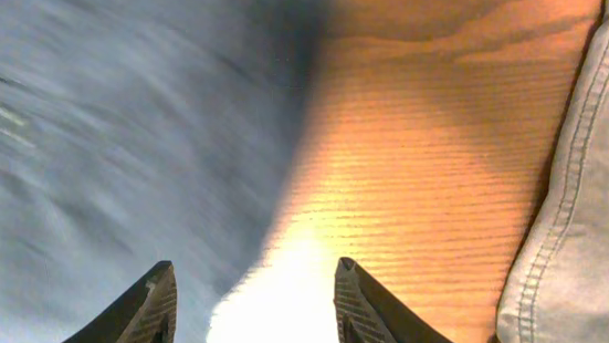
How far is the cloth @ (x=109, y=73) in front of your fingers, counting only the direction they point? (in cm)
The cloth @ (x=109, y=73): 14.6 centimetres.

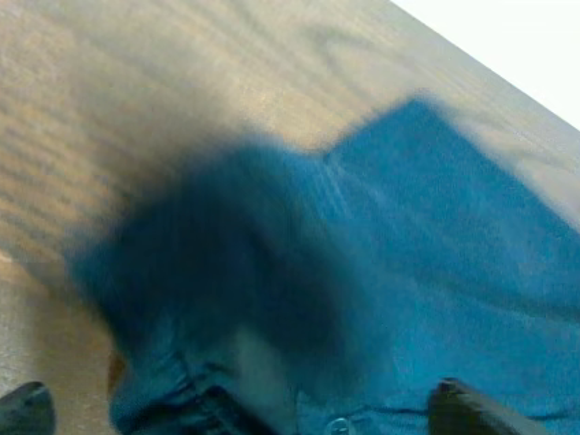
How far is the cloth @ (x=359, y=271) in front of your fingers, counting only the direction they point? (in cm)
The cloth @ (x=359, y=271): 18.1 centimetres.

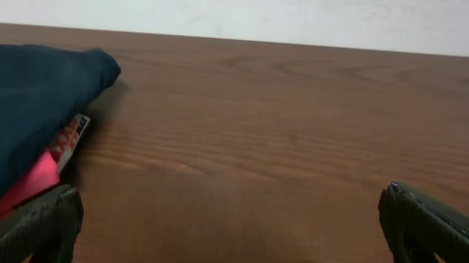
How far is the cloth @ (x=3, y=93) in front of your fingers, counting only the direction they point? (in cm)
The cloth @ (x=3, y=93): 16.8 centimetres.

